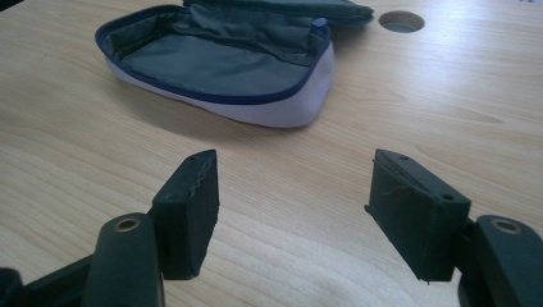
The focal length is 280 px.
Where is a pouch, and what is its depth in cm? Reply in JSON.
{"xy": [235, 55], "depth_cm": 28.5}
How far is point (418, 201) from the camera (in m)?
0.076
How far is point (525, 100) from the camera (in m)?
0.230
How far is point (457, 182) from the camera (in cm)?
18.9
